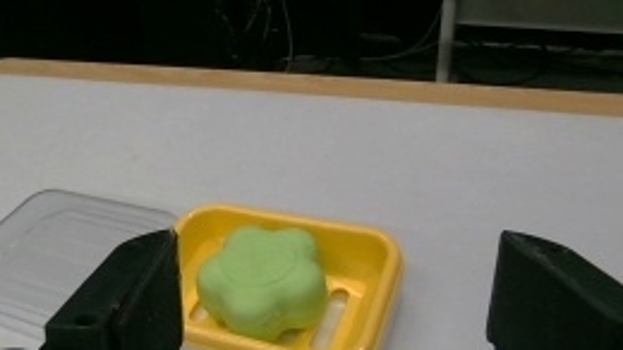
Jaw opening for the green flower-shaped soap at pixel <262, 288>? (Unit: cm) 6.2 centimeters
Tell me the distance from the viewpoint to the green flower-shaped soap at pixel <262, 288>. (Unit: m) 0.242 meters
